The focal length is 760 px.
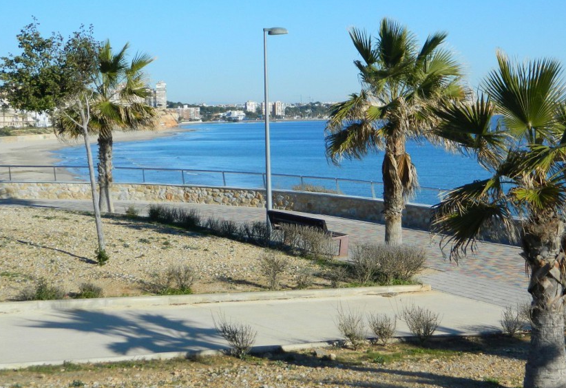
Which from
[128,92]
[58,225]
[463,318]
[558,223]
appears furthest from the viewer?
[128,92]

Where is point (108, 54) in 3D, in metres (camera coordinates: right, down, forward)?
(-4.38, -3.52, 19.48)

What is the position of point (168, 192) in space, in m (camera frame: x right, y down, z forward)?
(-4.07, -0.04, 27.49)

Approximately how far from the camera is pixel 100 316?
10.7 m

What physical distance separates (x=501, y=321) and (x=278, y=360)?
356 cm

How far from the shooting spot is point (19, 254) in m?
14.0

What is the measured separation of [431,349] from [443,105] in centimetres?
335

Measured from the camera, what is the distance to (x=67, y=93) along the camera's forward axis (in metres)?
15.8

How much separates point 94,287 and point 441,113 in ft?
21.3

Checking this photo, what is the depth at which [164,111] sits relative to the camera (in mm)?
23556

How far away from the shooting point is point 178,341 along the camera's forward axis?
9555 millimetres

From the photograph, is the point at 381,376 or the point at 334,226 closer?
the point at 381,376

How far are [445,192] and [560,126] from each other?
155cm

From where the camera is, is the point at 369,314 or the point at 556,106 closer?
the point at 556,106

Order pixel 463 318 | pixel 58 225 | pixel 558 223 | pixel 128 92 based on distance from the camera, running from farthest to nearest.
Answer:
pixel 128 92 → pixel 58 225 → pixel 463 318 → pixel 558 223

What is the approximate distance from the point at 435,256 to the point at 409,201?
180 inches

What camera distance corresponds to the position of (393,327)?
1020 centimetres

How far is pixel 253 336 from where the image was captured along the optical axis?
9.31m

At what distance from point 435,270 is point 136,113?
9668 millimetres

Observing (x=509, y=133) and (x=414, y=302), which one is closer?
(x=509, y=133)

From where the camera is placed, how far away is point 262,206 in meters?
25.8

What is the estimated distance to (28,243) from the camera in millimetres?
14981

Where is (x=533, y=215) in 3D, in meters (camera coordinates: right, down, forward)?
(2.39, 0.21, 7.18)
